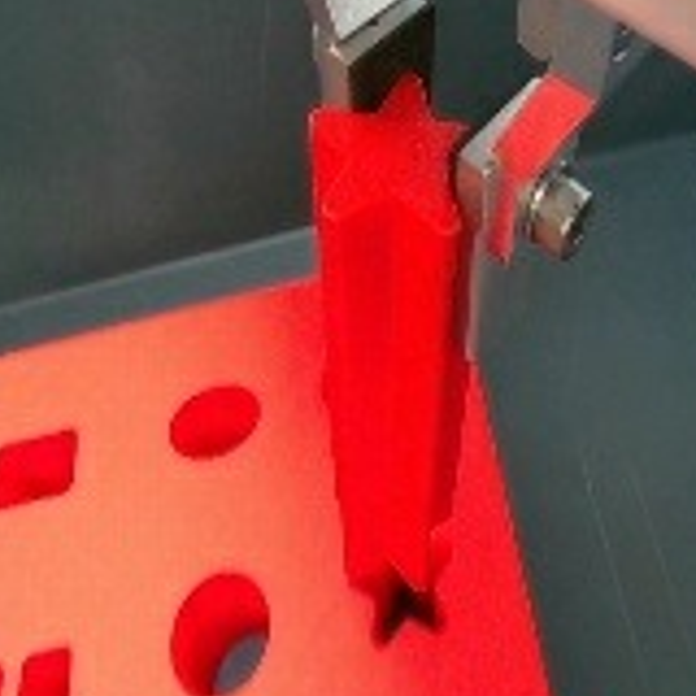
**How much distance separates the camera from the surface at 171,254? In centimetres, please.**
Roughly 39.1 cm.

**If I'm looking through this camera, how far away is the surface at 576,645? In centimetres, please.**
Depth: 26.4 cm.

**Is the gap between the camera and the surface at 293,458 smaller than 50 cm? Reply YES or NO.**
YES

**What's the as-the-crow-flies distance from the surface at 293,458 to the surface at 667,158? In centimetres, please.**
approx 26.3 cm

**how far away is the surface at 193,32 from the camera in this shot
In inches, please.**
Somewhere near 13.0 in.

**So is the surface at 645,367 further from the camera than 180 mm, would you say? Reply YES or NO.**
YES

